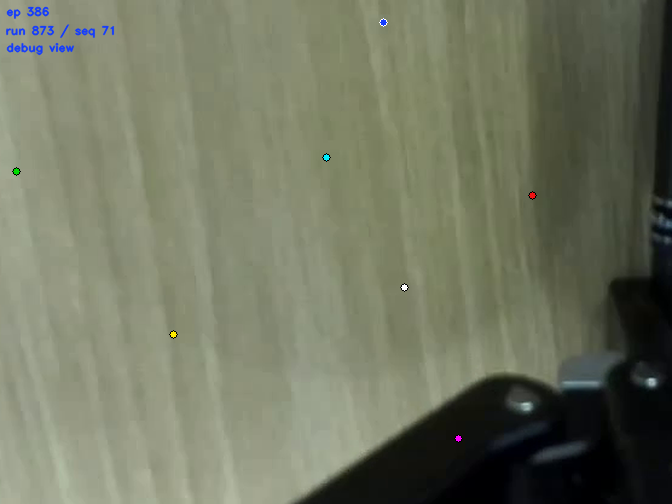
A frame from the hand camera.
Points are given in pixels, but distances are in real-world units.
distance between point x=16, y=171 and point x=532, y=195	9.4 centimeters.
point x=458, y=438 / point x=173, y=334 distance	8.5 centimeters.
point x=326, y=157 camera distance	16.5 centimeters.
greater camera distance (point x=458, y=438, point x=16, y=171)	Point x=16, y=171.
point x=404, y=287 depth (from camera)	17.1 centimeters.
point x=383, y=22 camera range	15.5 centimeters.
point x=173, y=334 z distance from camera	18.2 centimeters.
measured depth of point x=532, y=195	16.1 centimeters.
